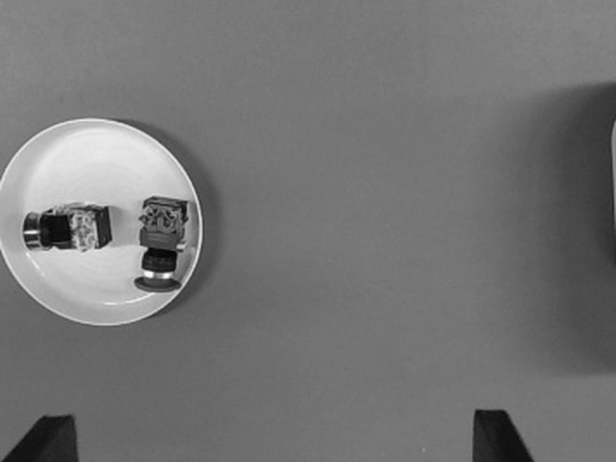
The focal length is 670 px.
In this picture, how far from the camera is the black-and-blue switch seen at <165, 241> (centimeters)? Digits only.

56.6

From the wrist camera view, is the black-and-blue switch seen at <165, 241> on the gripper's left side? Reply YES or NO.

YES

